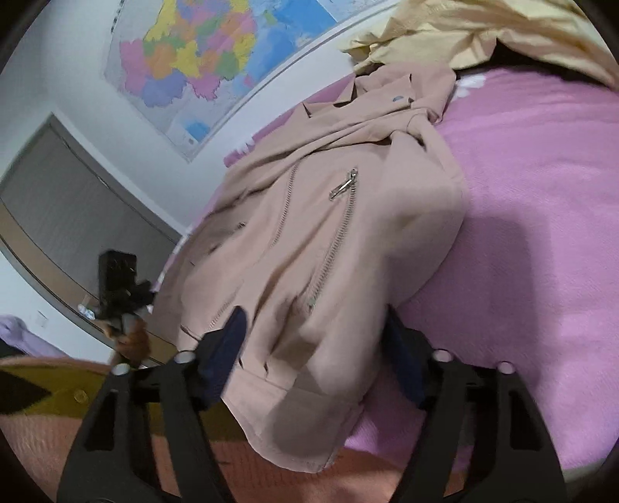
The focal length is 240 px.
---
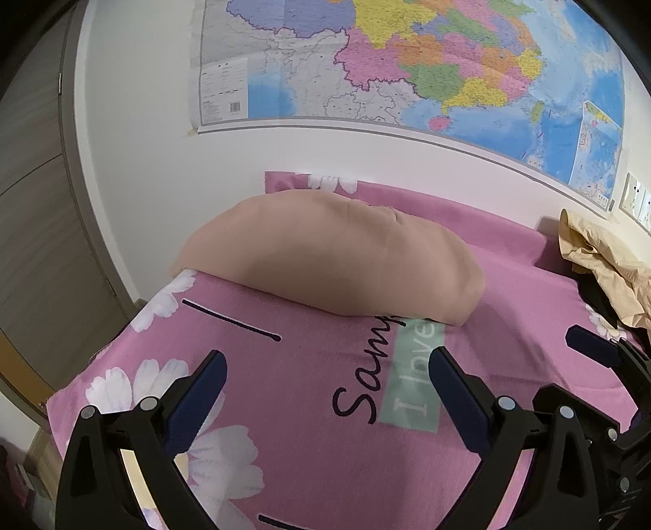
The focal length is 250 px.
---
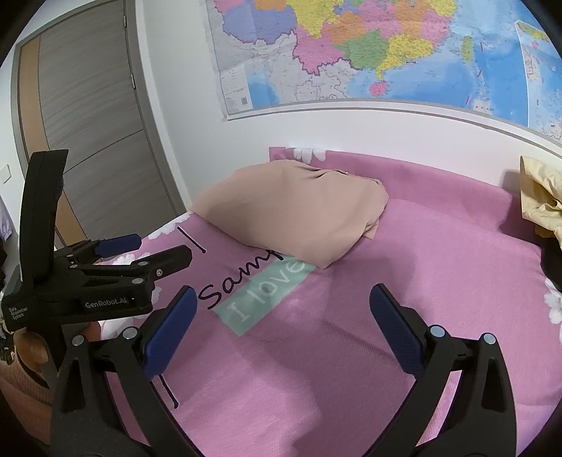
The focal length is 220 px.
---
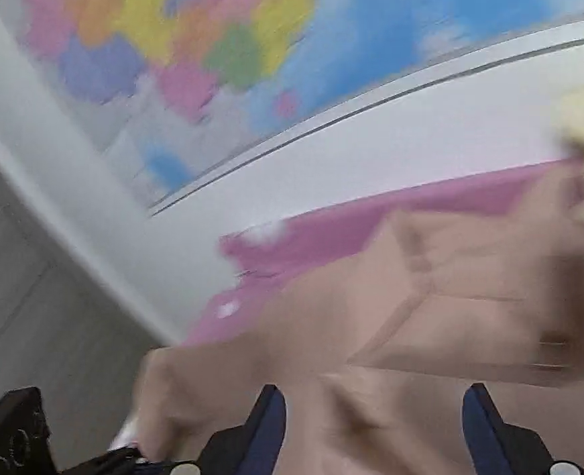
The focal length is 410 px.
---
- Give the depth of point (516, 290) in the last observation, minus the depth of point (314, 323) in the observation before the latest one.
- 3.0 inches.
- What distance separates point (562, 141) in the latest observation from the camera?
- Roughly 11.1 inches.
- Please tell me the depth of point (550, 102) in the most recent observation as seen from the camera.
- Roughly 10.5 inches.
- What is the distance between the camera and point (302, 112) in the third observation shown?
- Roughly 17.2 inches.
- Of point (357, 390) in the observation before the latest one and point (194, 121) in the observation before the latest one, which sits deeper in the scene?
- Point (194, 121) in the observation before the latest one.
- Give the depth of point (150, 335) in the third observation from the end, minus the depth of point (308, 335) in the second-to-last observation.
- 1.1 inches.
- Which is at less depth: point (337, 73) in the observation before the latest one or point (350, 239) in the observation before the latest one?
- Point (350, 239) in the observation before the latest one.
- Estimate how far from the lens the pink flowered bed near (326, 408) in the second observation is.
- Roughly 6.5 inches.
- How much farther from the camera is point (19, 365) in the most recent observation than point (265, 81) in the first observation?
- 26.4 inches.
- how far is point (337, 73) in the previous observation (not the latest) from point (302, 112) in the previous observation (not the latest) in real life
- Roughly 5.1 inches.
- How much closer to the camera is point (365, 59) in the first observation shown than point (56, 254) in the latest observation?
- 39.7 inches.
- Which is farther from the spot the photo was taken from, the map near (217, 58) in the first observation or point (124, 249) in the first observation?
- Point (124, 249) in the first observation.
